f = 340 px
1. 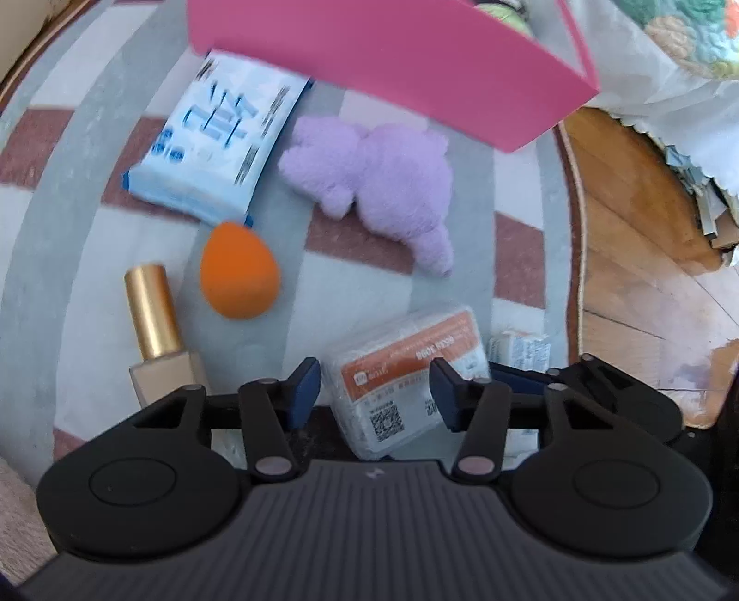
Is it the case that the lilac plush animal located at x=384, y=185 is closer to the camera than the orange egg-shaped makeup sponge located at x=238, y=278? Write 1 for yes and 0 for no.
0

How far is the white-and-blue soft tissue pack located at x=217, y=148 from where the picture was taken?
17cm

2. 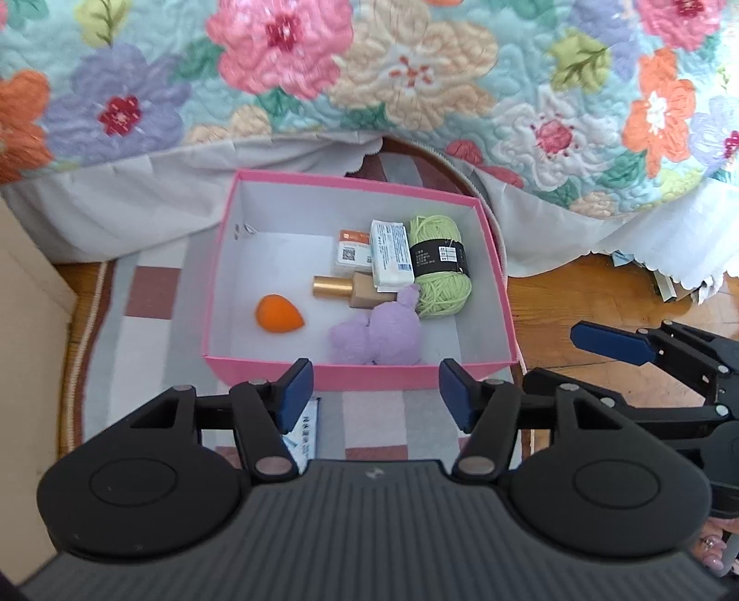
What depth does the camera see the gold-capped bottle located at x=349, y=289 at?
39cm

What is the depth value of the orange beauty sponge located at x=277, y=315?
35cm

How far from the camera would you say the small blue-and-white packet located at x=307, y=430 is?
32cm

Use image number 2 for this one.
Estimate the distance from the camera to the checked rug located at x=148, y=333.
33cm

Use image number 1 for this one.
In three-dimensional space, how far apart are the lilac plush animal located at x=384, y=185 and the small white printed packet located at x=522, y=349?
13cm

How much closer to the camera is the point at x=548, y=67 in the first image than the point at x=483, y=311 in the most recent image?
21cm

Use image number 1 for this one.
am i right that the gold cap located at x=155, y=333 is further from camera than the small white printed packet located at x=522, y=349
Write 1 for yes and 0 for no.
0

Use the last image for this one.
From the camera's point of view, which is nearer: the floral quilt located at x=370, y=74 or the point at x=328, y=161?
the floral quilt located at x=370, y=74

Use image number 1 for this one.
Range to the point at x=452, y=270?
23cm

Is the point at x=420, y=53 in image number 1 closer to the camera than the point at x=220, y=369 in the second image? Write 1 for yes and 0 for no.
1

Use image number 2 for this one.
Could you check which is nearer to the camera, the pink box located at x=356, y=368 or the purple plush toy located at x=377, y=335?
the pink box

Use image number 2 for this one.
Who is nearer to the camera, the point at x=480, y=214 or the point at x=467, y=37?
the point at x=467, y=37

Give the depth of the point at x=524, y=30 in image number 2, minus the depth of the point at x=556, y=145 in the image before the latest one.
-10cm

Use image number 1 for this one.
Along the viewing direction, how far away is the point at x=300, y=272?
19cm

